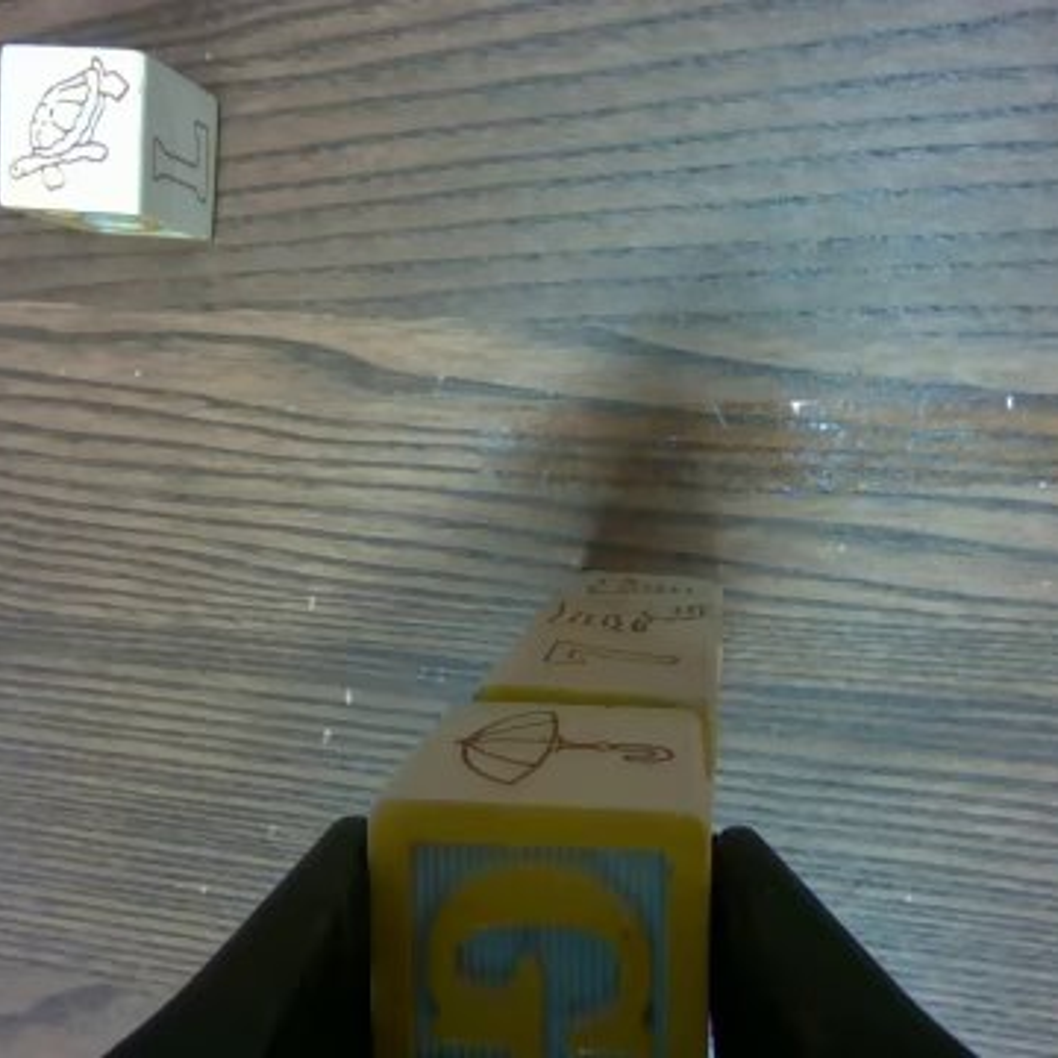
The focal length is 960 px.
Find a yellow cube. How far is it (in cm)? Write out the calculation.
Location: (539, 853)
Edges: (374, 880), (709, 880)
Apparent size = 709 − 374 = 335 px
Real size ≈ 2.9 cm
Distance from the camera = focal length × real size ÷ apparent size = 960 × 2.9 ÷ 335 = 8.3 cm
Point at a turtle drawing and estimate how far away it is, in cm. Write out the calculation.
Location: (69, 113)
Edges: (47, 186), (100, 61)
Apparent size = √((100 − 47)² + (186 − 61)²) = 136 px
Real size ≈ 2.5 cm
Distance from the camera = focal length × real size ÷ apparent size = 960 × 2.5 ÷ 136 = 17.6 cm
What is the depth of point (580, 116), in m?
0.195
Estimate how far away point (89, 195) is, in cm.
18.1
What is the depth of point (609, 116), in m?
0.194
